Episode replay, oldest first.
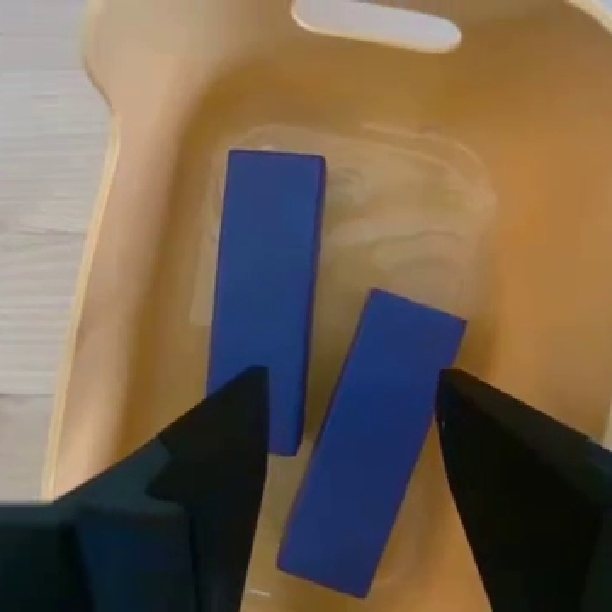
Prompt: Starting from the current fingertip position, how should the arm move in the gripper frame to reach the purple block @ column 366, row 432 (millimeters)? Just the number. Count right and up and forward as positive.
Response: [6, -22, 19]

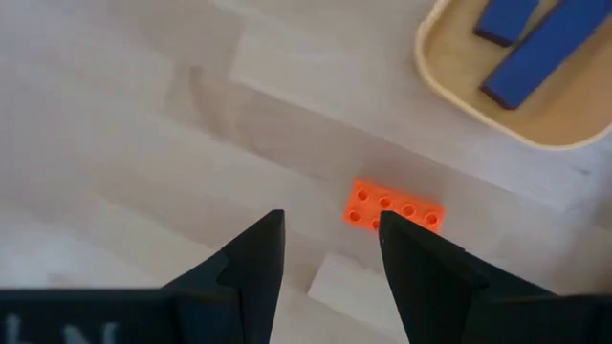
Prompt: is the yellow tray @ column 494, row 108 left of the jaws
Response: no

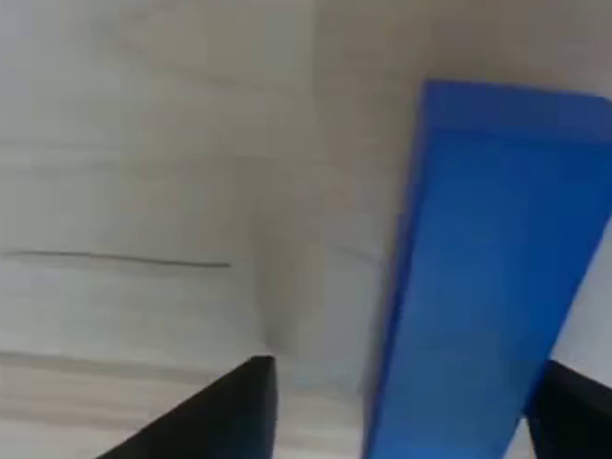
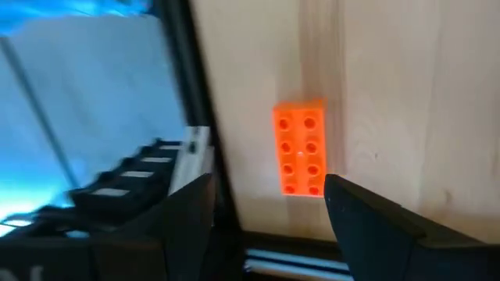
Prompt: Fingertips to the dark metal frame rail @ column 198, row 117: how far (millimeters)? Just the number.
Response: 119

